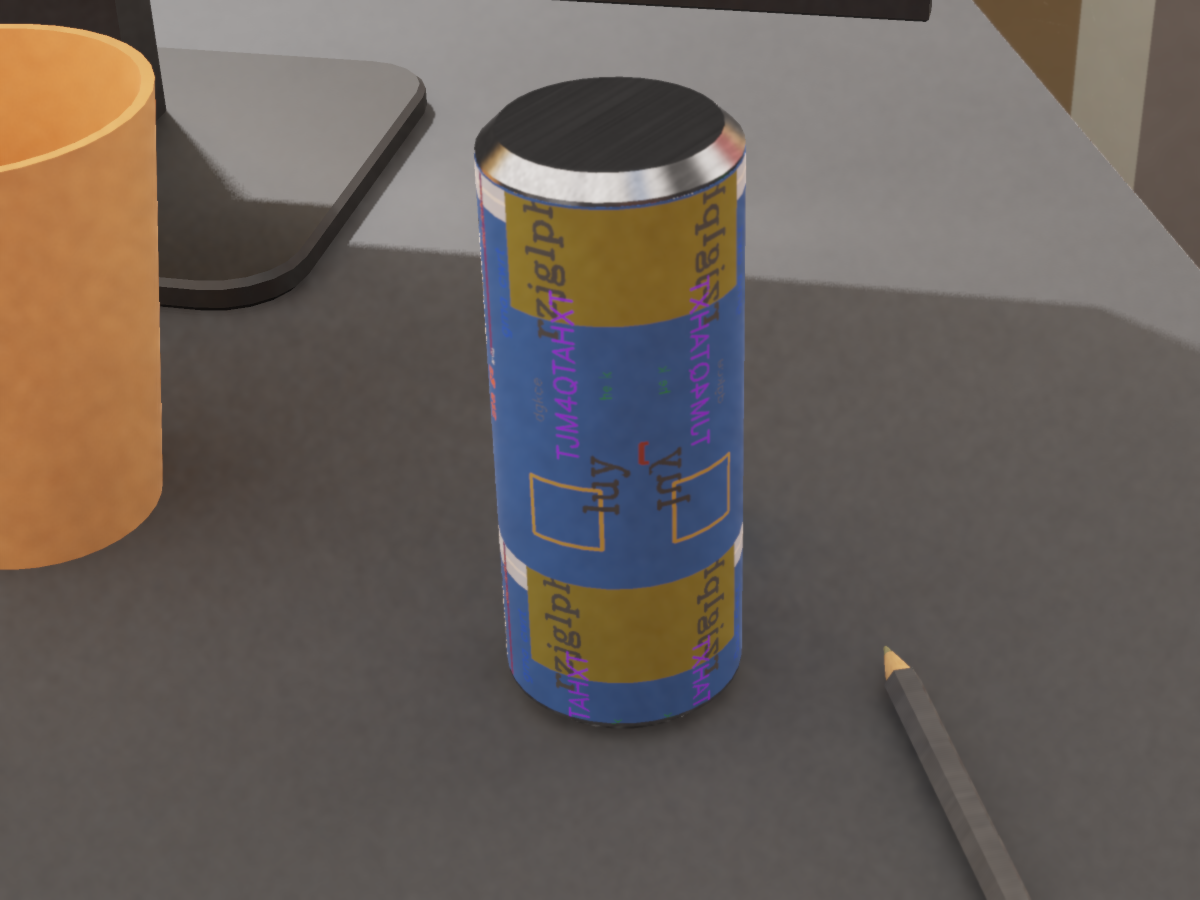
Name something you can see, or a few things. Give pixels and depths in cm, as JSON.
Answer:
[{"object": "can", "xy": [617, 392], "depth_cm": 41.9}]

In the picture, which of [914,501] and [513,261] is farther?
[914,501]

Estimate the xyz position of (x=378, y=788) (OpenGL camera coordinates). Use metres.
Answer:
(-0.047, -0.072, -0.457)

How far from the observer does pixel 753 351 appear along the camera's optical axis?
606mm

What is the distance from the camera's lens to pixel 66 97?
53.4 centimetres

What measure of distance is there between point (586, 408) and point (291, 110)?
34.3 centimetres

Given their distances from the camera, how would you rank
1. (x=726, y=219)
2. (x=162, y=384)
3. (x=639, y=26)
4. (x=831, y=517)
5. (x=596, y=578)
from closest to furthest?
(x=726, y=219)
(x=596, y=578)
(x=831, y=517)
(x=162, y=384)
(x=639, y=26)

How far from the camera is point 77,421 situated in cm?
50.8

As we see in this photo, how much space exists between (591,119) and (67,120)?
17.7 cm

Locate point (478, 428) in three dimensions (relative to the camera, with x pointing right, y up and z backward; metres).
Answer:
(-0.033, 0.006, -0.576)

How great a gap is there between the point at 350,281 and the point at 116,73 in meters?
0.14

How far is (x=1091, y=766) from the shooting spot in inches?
17.96

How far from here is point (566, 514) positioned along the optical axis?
1.436ft

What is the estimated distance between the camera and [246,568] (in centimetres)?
52.5

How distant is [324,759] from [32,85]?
191 mm

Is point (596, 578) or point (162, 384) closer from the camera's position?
point (596, 578)

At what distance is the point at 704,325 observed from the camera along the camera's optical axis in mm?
419

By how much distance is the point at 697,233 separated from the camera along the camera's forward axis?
0.41 meters
